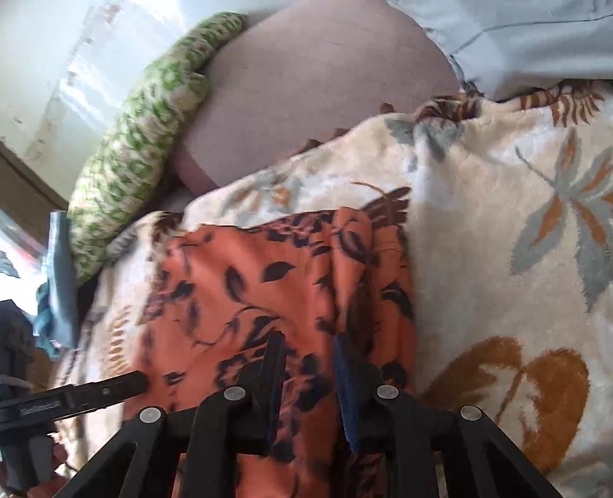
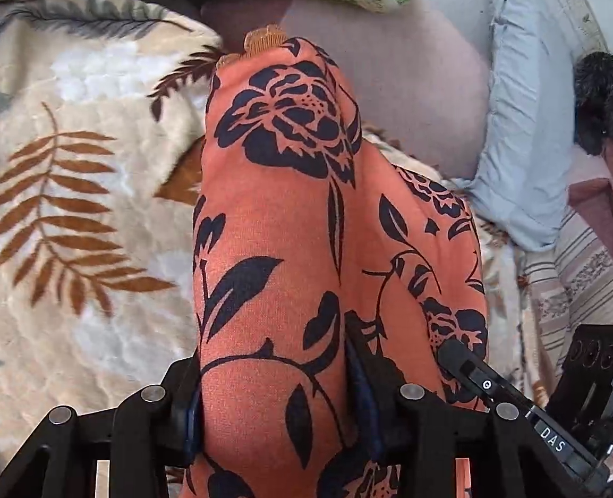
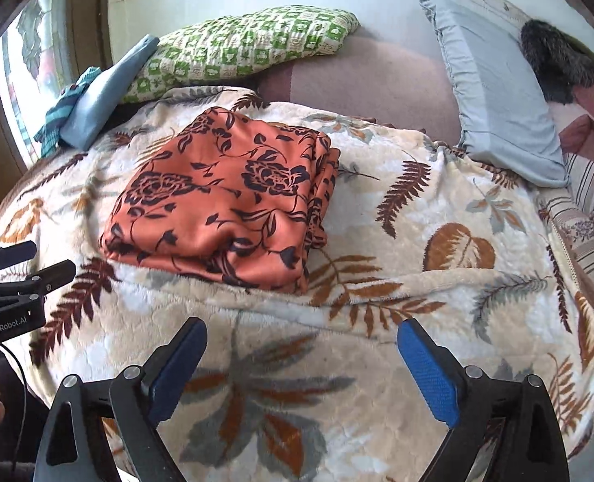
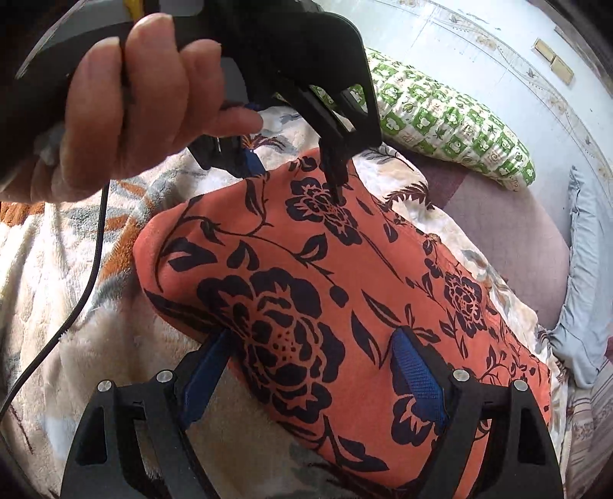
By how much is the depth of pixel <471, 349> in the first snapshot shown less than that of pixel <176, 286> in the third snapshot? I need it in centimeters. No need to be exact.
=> 7
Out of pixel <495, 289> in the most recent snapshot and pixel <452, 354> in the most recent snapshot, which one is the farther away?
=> pixel <495, 289> in the most recent snapshot
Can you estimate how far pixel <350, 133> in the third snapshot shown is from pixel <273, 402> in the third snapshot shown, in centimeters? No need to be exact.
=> 49
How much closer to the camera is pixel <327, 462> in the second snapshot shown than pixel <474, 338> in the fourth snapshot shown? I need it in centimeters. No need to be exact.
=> 10
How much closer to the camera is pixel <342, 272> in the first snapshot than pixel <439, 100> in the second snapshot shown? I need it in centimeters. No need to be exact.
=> 25
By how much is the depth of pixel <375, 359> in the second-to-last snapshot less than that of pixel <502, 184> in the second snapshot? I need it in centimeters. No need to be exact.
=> 29
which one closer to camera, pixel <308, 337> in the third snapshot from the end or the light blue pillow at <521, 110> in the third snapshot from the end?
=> pixel <308, 337> in the third snapshot from the end
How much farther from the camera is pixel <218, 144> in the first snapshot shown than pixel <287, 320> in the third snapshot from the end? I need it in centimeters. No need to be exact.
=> 36
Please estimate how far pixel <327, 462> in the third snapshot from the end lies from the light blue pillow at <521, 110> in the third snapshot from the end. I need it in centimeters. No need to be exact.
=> 59
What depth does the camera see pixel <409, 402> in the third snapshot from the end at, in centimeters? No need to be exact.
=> 7
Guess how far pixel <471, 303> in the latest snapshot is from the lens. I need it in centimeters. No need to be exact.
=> 21
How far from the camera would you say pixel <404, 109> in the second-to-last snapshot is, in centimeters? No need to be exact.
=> 52
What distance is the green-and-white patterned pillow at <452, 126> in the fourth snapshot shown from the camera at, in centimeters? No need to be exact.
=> 32
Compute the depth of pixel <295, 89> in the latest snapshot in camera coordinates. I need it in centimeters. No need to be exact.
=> 10
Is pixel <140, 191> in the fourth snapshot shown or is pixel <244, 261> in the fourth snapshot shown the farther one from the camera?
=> pixel <140, 191> in the fourth snapshot shown
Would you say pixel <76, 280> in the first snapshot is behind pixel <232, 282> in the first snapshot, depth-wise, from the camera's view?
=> Yes.
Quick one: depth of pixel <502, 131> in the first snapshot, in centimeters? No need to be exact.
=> 21
